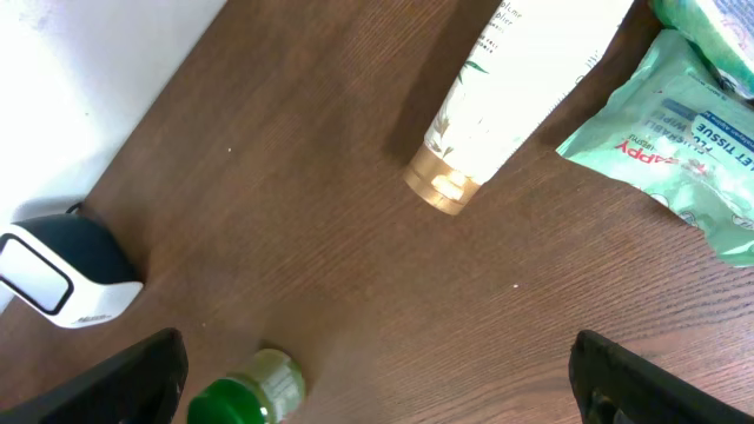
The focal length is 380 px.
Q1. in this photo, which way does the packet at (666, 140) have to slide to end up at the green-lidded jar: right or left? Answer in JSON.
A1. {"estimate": "left"}

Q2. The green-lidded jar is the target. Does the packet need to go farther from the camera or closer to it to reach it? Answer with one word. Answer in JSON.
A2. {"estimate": "farther"}

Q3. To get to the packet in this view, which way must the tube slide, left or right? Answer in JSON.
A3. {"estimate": "right"}

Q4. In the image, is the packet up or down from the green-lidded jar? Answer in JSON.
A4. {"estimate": "up"}

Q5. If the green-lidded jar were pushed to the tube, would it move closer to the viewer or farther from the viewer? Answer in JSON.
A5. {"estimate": "closer"}

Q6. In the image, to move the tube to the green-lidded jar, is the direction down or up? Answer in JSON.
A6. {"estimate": "down"}

